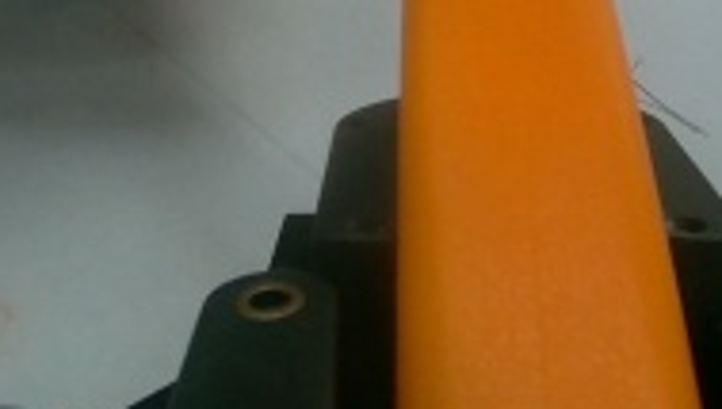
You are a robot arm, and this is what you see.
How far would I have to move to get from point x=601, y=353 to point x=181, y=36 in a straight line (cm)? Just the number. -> 25.2
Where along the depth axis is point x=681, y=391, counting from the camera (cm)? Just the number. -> 6.8
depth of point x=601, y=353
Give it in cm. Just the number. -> 6.8
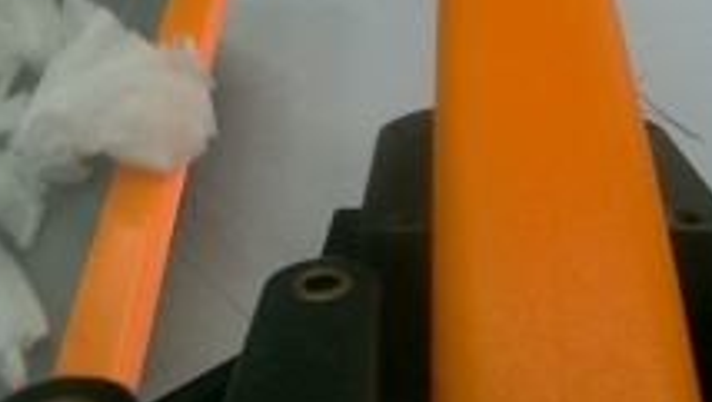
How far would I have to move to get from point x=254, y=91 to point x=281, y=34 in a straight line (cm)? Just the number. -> 3.3
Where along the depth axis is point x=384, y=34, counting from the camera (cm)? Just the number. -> 27.5
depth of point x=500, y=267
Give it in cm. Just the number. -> 7.2
